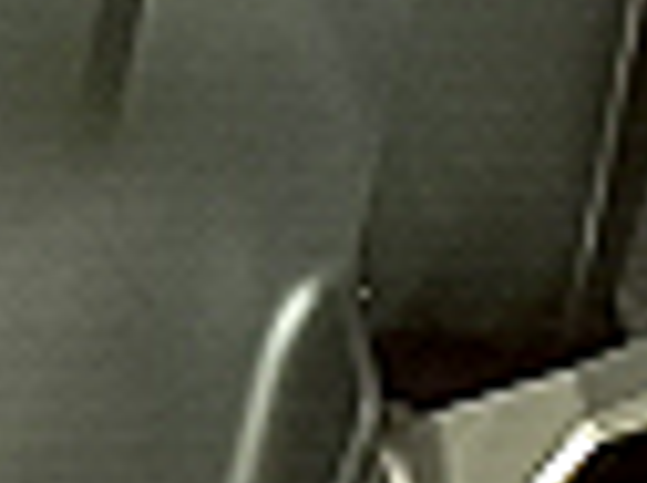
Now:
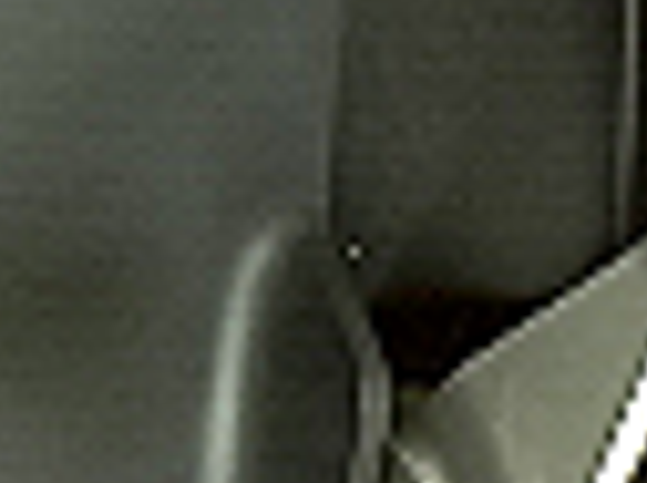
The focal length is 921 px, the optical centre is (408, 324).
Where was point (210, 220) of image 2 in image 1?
[271, 271]
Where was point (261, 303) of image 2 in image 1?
[298, 331]
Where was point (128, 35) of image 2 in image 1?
[237, 142]
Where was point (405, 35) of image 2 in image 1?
[431, 135]
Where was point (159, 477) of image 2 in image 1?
[208, 443]
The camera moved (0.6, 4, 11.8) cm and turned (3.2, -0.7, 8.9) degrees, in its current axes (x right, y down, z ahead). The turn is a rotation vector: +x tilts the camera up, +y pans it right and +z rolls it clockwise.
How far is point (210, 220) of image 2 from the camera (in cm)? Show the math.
Match in image 1: (271, 271)
Lens distortion: small
Corrected for the turn = (271, 271) rotated by (-3.2, 0.7, -8.9) degrees = (280, 343)
Parallax in y = 343 - 220 = 123 px
Pixels from centre = 343 - 324 = 19 px
Depth = (focal length * move down - pixels from centre * move ahead) / parallax = (921 * 4 - 19 * 11.8) / 123 = (3684 - 224.2) / 123 = 3459.8 / 123 = 28.1 cm
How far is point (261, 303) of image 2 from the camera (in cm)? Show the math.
Match in image 1: (298, 331)
Lens distortion: small
Corrected for the turn = (298, 331) rotated by (-3.2, 0.7, -8.9) degrees = (315, 398)
Parallax in y = 398 - 303 = 95 px
Pixels from centre = 398 - 324 = 74 px
Depth = (focal length * move down - pixels from centre * move ahead) / parallax = (921 * 4 - 74 * 11.8) / 95 = (3684 - 873.2) / 95 = 2810.8 / 95 = 29.6 cm
